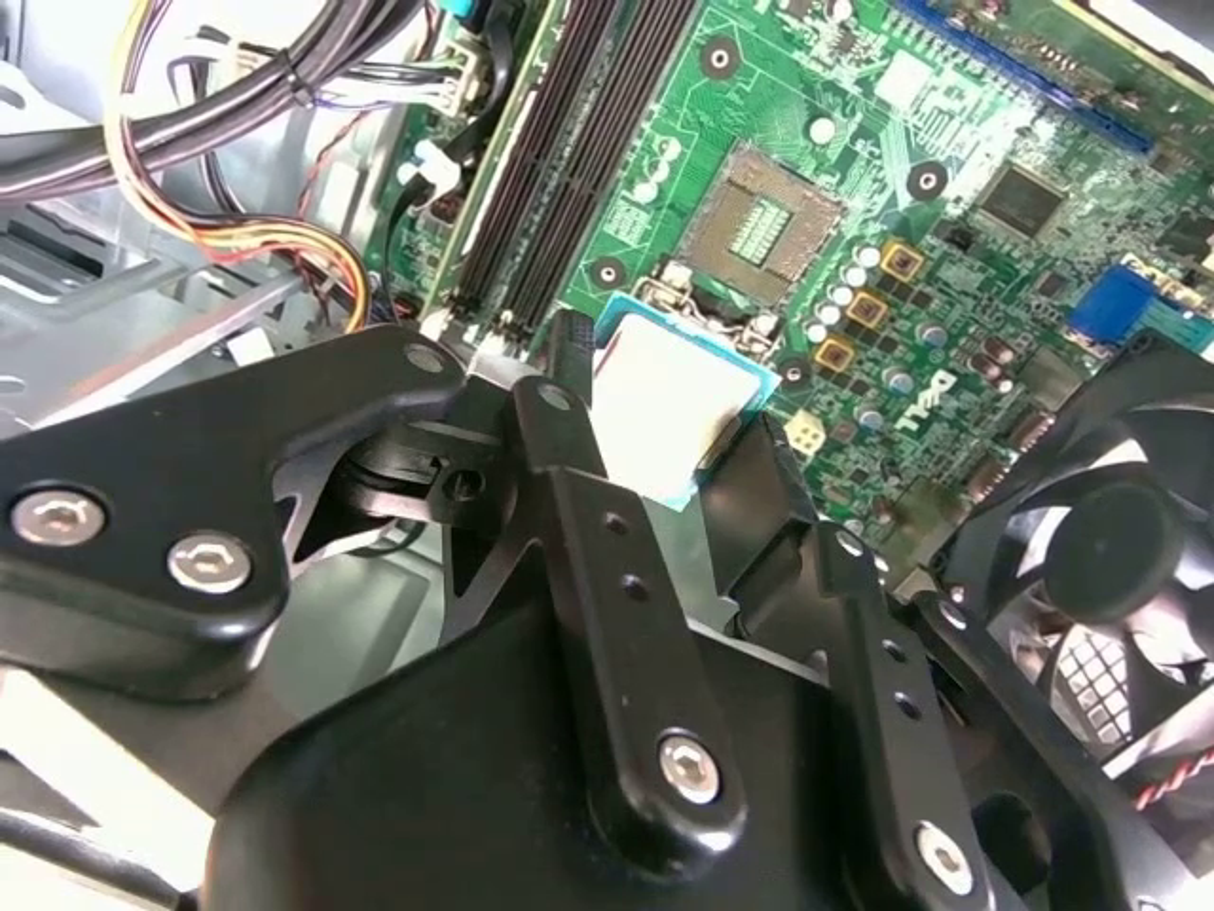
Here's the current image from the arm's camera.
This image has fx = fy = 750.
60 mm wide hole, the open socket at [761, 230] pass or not Yes.
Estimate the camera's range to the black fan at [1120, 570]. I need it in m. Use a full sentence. From the lens, the black fan at [1120, 570] is about 0.171 m away.
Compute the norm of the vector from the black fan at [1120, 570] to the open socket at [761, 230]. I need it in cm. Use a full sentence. The Euclidean distance from the black fan at [1120, 570] to the open socket at [761, 230] measures 14.2 cm.
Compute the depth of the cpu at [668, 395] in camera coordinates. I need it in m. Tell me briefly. The cpu at [668, 395] is at a depth of 0.154 m.
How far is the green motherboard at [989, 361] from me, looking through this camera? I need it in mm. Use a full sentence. The green motherboard at [989, 361] has a depth from the camera of 258 mm.
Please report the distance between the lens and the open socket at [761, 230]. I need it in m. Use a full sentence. From where the picture was taken, the open socket at [761, 230] is about 0.246 m away.
